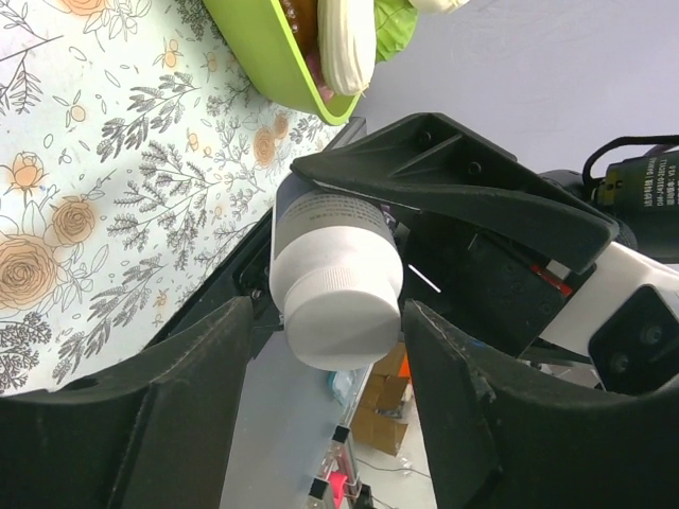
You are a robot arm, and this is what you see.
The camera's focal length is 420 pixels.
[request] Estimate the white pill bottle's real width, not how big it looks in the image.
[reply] 4.8 cm
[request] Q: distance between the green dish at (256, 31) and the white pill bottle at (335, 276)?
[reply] 25.7 cm
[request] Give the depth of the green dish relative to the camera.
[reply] 30.9 cm
